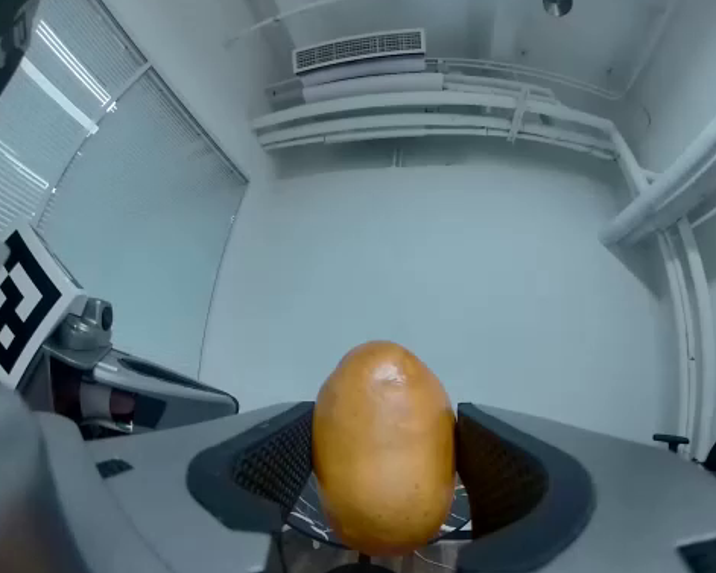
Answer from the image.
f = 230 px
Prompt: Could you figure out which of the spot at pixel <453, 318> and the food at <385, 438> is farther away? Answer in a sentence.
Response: Looking at the spot at pixel <453, 318> and the food at <385, 438>, the one further back is the spot at pixel <453, 318>.

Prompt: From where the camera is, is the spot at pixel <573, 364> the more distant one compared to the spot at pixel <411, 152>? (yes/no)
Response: No

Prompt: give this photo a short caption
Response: potato-like object in a gripper

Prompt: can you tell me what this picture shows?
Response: a gripper with dark textured pads holds up an oval orange-brown object in a pale room with white pipes along the top of the wall, window blinds on the left and a black-and-white marker at the left edge.

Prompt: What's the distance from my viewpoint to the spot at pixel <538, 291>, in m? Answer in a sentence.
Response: The spot at pixel <538, 291> has a depth from the camera of 1.19 meters.

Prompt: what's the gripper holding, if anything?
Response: a smooth, oval, orange-brown object, maybe a potato

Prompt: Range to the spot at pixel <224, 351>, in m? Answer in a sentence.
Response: The z-distance from the camera to the spot at pixel <224, 351> is 1.46 meters.

